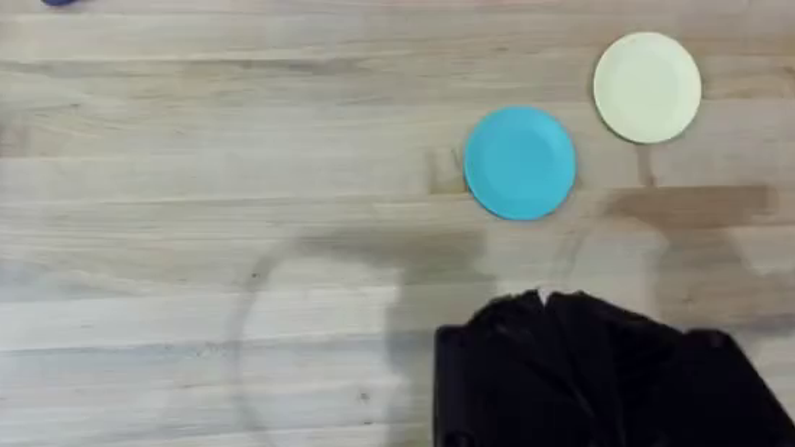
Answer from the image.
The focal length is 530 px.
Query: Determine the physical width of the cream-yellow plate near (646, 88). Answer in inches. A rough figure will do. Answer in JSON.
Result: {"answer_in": 5}
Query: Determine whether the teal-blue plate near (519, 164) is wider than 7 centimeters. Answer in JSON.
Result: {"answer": true}
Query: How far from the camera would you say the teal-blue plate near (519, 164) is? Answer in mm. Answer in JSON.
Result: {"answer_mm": 537}
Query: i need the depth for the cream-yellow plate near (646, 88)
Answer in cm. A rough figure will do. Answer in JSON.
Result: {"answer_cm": 55}
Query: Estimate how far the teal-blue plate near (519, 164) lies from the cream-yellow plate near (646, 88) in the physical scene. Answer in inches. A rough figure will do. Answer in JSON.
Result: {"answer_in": 6}
